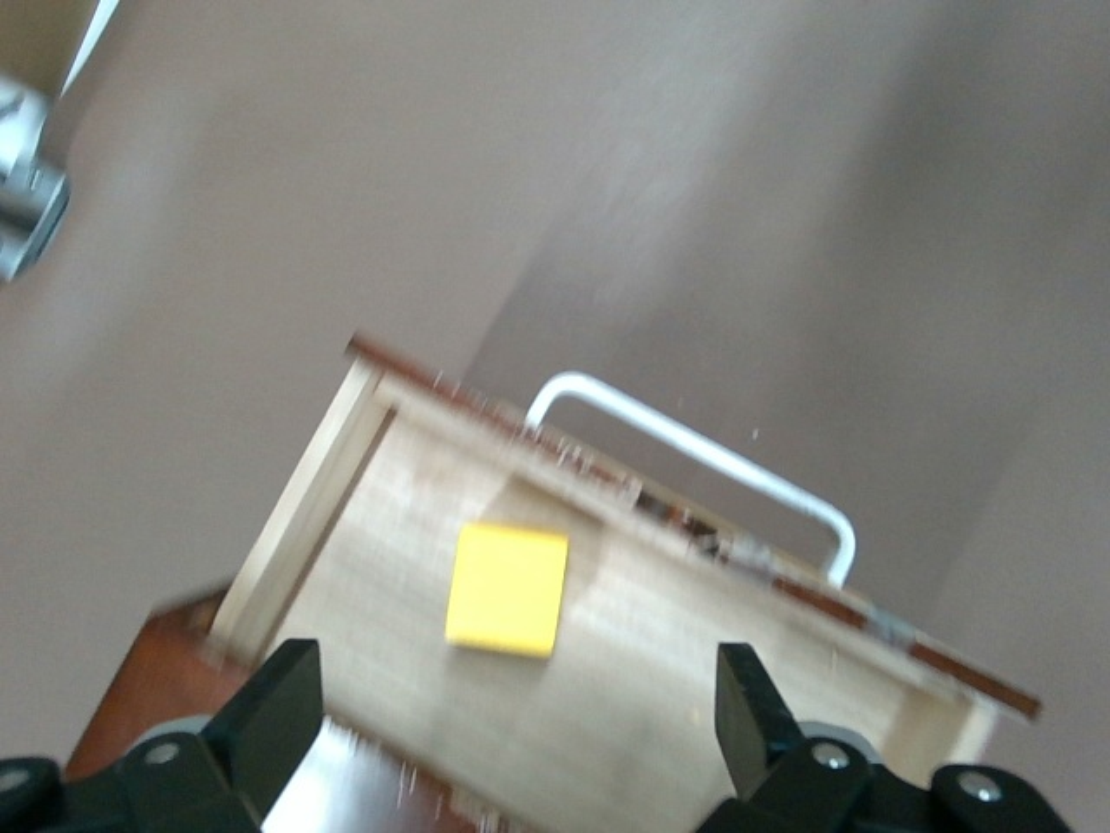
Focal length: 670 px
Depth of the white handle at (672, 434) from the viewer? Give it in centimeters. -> 46.4 centimeters
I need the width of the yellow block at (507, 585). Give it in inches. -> 1.9 inches
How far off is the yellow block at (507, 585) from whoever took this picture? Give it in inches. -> 11.8 inches
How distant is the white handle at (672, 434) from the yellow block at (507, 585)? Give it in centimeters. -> 20.4 centimeters
